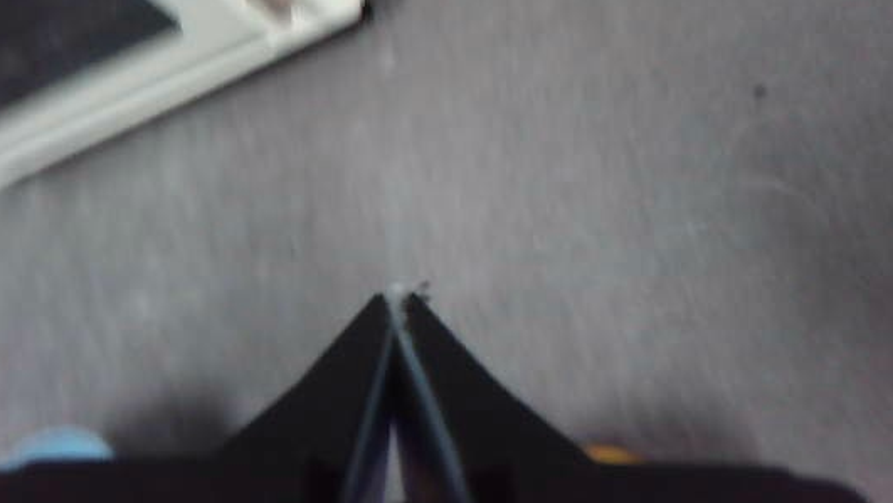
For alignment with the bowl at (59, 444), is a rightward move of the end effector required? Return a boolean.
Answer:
false
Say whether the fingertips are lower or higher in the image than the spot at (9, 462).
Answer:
higher
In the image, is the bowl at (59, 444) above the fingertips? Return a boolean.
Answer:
false
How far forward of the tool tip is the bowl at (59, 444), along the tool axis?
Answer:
182 mm
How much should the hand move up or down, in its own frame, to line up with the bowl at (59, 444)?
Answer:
189 mm down
